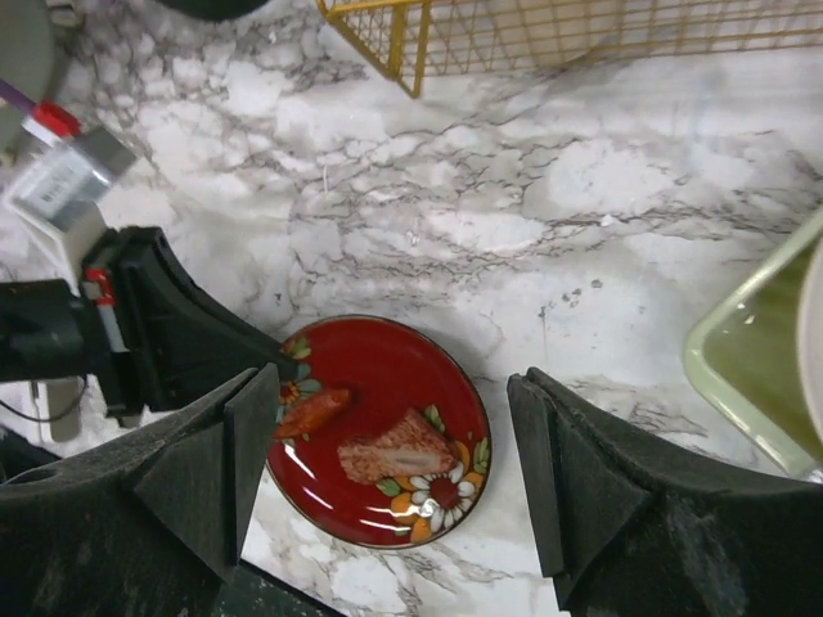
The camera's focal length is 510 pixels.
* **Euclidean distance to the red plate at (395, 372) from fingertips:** 170 mm
